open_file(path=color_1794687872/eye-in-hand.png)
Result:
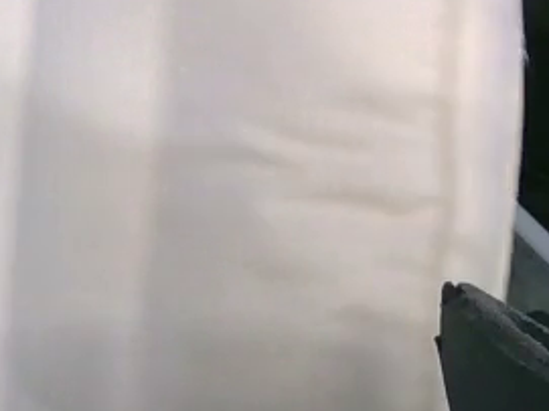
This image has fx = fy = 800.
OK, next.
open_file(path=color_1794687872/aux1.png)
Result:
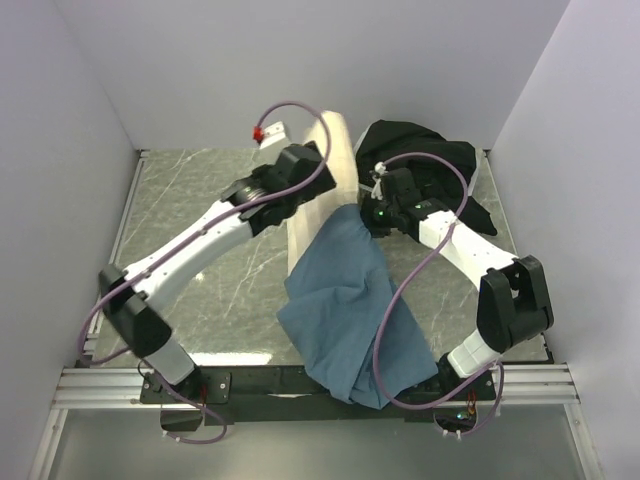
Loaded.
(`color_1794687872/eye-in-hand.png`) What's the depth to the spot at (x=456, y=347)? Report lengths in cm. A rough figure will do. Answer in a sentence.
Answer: The distance from the camera to the spot at (x=456, y=347) is 14 cm.
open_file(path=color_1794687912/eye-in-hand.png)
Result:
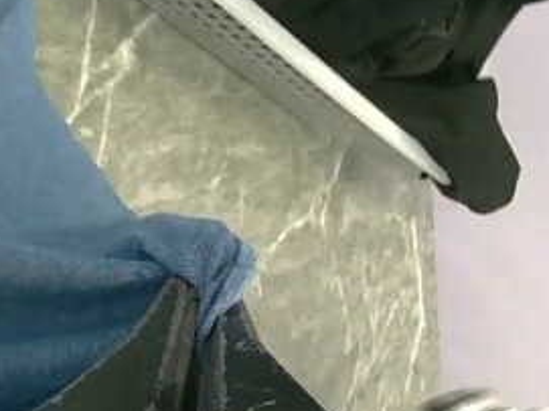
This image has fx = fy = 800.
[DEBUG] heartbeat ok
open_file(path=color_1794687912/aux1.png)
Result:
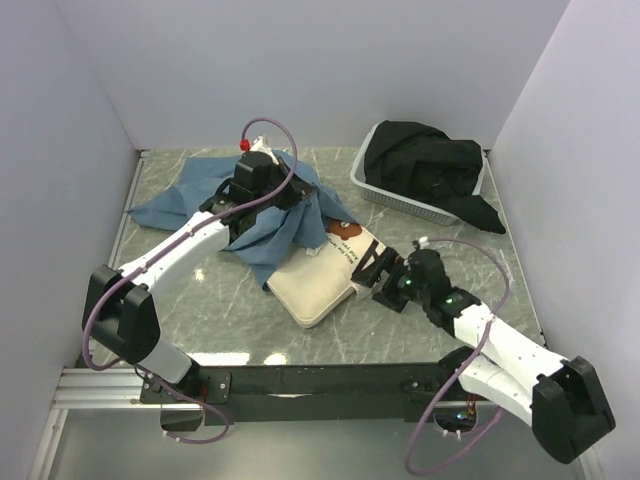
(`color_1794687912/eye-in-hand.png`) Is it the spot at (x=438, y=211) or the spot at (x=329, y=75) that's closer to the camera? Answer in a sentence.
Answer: Out of the spot at (x=438, y=211) and the spot at (x=329, y=75), closest to the camera is the spot at (x=329, y=75).
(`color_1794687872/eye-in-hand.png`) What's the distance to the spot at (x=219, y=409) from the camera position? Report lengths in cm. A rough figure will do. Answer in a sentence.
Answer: The camera sees the spot at (x=219, y=409) at a depth of 18 cm.
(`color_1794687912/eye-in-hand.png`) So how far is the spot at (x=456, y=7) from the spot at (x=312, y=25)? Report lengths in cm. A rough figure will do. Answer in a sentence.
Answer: The real-world distance between the spot at (x=456, y=7) and the spot at (x=312, y=25) is approximately 10 cm.
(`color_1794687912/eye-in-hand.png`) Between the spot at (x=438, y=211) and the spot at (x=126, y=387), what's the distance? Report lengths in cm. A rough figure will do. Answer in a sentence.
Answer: The actual distance between the spot at (x=438, y=211) and the spot at (x=126, y=387) is close to 70 cm.
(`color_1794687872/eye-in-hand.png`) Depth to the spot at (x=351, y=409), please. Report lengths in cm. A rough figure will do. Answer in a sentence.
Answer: The camera sees the spot at (x=351, y=409) at a depth of 18 cm.
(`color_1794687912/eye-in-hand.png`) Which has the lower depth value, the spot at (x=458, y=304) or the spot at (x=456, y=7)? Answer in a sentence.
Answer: When the spot at (x=458, y=304) and the spot at (x=456, y=7) are compared by distance to the camera, the closer is the spot at (x=456, y=7).
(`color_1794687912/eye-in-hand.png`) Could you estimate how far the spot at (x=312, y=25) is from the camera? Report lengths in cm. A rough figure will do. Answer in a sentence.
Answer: The z-distance from the camera to the spot at (x=312, y=25) is 41 cm.
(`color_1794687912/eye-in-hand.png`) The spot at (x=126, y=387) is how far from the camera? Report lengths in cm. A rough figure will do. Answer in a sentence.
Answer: The distance from the camera to the spot at (x=126, y=387) is 9 cm.
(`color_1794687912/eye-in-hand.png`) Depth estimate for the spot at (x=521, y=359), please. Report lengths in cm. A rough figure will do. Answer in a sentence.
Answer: The spot at (x=521, y=359) has a depth from the camera of 73 cm.
